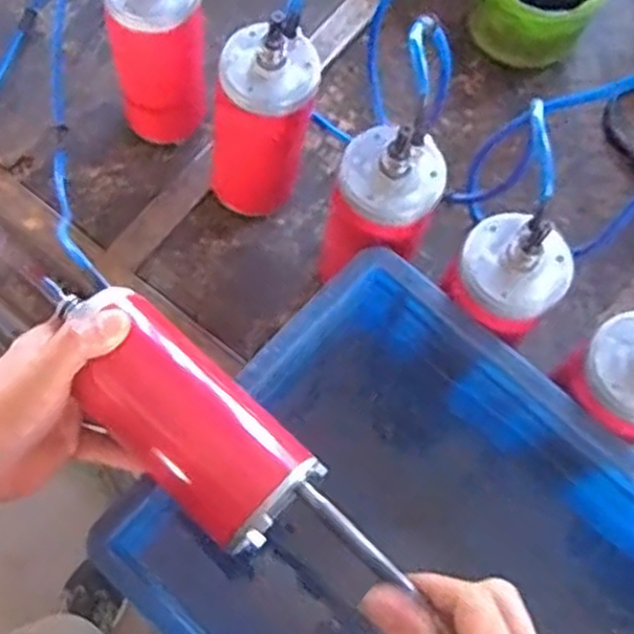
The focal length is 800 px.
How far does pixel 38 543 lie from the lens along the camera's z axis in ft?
4.606

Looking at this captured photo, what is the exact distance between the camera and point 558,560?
0.811 metres

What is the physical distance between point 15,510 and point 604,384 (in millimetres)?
1158

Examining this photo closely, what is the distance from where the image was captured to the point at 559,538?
2.681ft

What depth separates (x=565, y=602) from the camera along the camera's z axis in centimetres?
78.9

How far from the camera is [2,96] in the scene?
29.98 inches

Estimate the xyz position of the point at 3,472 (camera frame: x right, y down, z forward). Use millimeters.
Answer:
(-185, 92, 452)

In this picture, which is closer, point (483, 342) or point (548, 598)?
point (483, 342)

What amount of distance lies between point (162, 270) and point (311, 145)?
18.7cm

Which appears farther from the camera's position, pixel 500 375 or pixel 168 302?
pixel 168 302

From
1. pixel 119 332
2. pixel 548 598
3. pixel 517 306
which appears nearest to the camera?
pixel 119 332

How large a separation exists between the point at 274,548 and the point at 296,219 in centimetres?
29.9

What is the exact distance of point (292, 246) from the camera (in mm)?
741

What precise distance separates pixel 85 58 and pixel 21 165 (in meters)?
0.135

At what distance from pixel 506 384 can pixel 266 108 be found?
0.864ft

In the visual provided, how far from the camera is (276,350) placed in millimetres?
549

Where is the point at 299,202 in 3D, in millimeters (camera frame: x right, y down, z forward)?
(-18, -105, 755)

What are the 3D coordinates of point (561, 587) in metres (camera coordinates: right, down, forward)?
(0.235, 0.263, 0.798)

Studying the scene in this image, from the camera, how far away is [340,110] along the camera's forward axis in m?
0.791

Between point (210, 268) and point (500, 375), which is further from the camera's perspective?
point (210, 268)

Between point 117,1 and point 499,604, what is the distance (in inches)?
19.42

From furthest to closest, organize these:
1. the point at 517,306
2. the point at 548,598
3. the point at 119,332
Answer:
the point at 548,598 > the point at 517,306 > the point at 119,332

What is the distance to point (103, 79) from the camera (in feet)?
2.604
